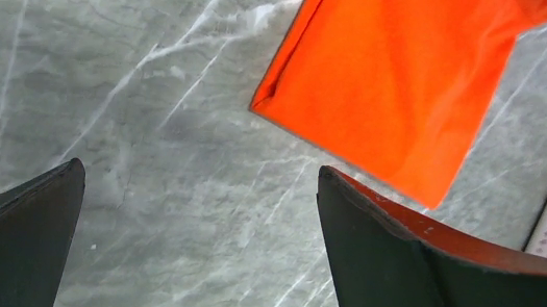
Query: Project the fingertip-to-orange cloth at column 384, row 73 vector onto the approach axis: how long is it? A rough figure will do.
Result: about 4 inches
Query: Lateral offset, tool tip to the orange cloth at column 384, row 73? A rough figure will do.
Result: 4 inches to the right
